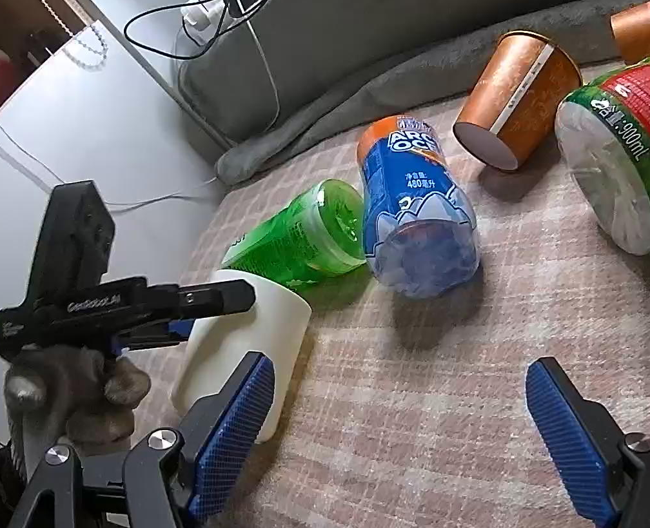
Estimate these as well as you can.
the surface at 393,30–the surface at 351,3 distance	2.2 inches.
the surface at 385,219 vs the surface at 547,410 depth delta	4.4 inches.
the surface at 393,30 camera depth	14.5 inches.
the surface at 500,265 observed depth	8.3 inches.
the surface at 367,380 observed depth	8.9 inches.
